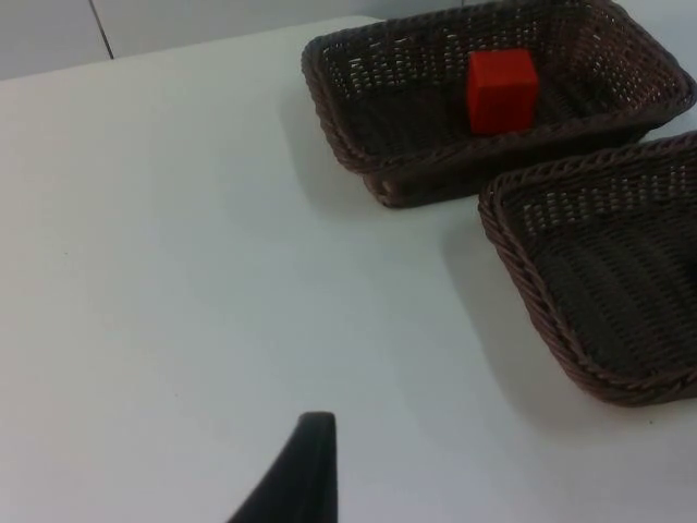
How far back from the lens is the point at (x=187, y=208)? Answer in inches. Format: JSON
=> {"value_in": 22.3}
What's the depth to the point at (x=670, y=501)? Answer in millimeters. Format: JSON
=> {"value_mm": 390}
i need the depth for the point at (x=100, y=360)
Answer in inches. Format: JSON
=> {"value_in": 18.6}
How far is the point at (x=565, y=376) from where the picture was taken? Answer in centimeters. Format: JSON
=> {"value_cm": 44.5}
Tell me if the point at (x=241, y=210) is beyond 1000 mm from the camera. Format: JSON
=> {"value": false}
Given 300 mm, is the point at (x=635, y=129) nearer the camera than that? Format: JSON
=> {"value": false}
